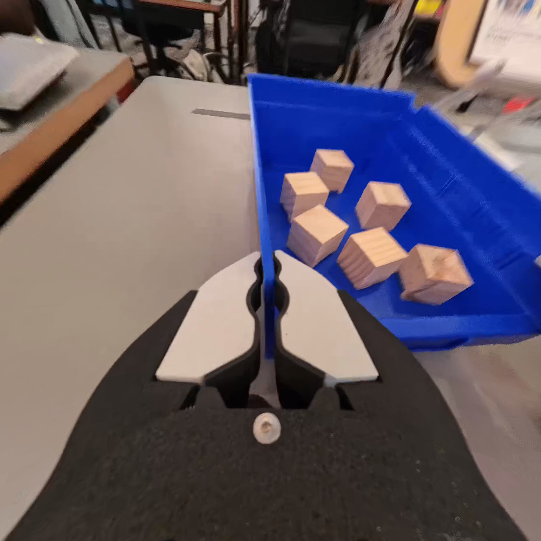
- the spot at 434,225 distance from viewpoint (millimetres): 243
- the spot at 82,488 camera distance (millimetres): 41
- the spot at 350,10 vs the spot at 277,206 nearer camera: spot at 277,206
